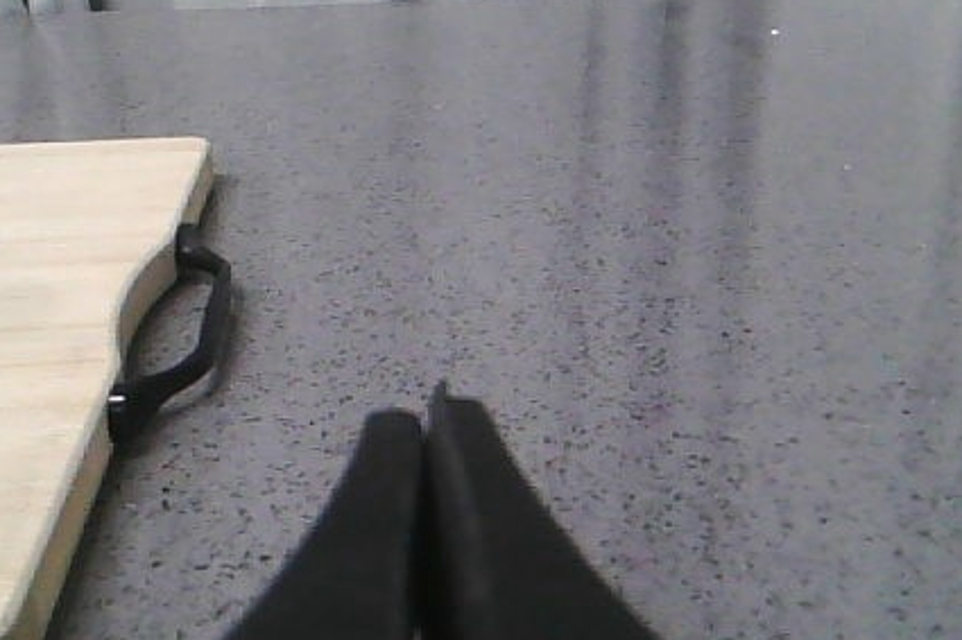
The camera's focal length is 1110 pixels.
Operator: how far do I still have to push forward to be even with the black handle seen at column 182, row 347
Robot: 19.7 centimeters
Operator: Tell me which way, left or right, the TCP should go for the black handle seen at column 182, row 347.
Robot: left
